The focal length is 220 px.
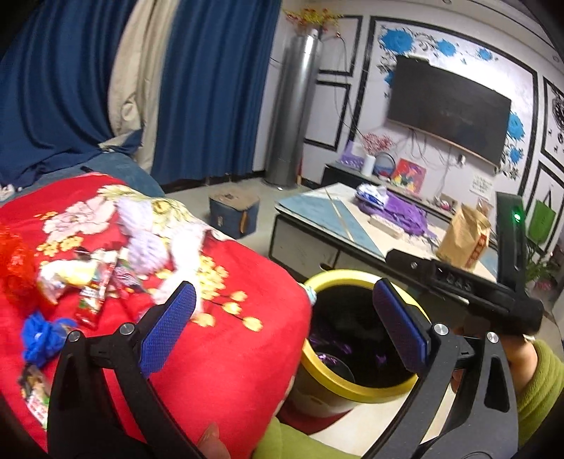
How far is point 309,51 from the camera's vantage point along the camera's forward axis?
1.758 m

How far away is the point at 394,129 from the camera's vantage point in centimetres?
180.5

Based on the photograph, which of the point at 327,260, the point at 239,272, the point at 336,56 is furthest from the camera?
the point at 336,56

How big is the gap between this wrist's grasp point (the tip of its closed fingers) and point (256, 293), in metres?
0.125

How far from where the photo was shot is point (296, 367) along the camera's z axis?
209mm

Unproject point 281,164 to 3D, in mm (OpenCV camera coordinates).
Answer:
(-10, -667, 2353)

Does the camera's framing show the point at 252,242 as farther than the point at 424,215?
Yes

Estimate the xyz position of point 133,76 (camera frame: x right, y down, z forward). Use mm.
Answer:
(-1036, -1029, 973)

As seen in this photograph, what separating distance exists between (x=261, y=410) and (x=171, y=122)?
1872 millimetres

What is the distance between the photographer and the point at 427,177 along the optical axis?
171.1 centimetres

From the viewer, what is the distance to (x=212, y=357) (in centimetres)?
15.7

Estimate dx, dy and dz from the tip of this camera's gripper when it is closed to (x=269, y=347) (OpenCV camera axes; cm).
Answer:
(-1.2, 8.5, 5.7)

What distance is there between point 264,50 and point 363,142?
4.550 ft

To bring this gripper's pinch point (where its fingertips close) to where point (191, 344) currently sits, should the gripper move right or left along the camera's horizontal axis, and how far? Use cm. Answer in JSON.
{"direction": "left", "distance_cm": 8.1}

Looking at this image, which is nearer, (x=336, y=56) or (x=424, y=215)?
(x=424, y=215)

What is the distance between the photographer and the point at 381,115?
6.054 ft

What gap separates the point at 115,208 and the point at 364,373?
2.079 ft

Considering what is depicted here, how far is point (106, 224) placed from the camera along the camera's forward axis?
28.7 cm

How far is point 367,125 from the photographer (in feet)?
6.470

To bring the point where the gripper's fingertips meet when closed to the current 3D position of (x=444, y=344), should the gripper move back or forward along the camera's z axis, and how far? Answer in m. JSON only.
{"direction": "back", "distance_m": 0.078}

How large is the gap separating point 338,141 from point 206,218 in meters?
1.635

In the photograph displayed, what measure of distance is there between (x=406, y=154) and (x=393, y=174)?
0.825 feet

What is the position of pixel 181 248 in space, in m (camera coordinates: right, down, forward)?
(-0.125, 0.029, 0.248)

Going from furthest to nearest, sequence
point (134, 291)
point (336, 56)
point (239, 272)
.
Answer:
point (336, 56)
point (239, 272)
point (134, 291)

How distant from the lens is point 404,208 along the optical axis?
100.7 centimetres

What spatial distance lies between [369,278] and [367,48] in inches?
98.30

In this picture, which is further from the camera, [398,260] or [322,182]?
[322,182]
